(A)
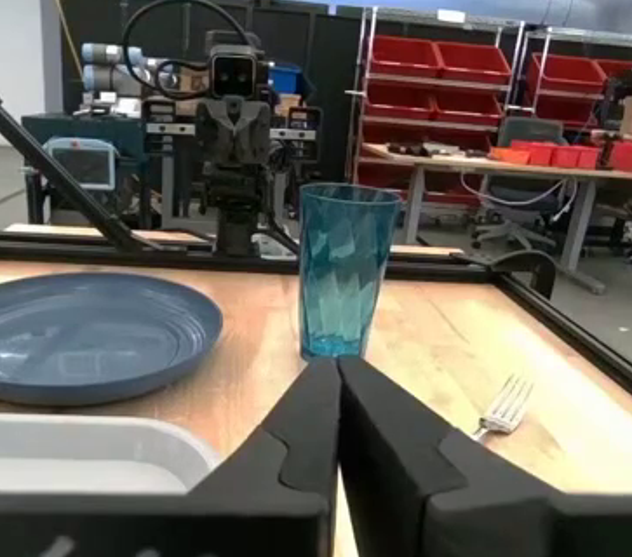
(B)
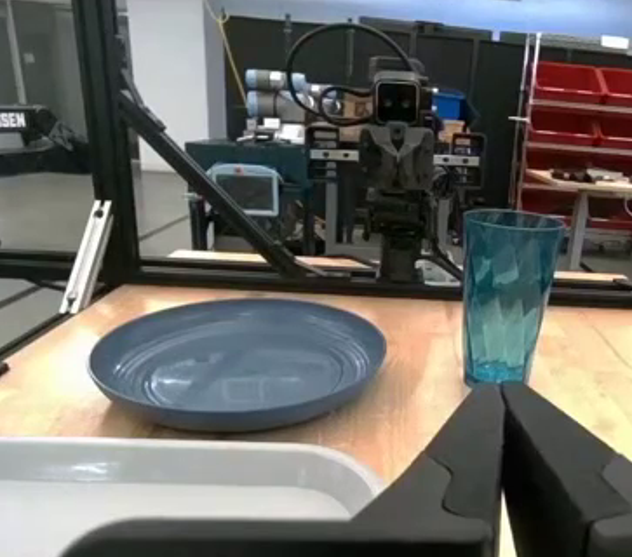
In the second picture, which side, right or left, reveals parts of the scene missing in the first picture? left
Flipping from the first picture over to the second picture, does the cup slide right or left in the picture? right
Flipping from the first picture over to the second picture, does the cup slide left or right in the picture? right
